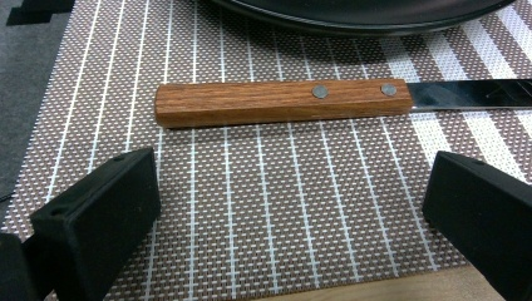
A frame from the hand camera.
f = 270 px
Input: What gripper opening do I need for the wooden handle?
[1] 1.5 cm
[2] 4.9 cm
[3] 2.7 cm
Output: [1] 1.5 cm
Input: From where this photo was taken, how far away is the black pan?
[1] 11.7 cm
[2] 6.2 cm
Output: [1] 11.7 cm
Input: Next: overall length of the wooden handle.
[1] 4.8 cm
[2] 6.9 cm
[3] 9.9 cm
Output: [3] 9.9 cm
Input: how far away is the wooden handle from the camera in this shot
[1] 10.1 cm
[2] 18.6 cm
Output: [1] 10.1 cm
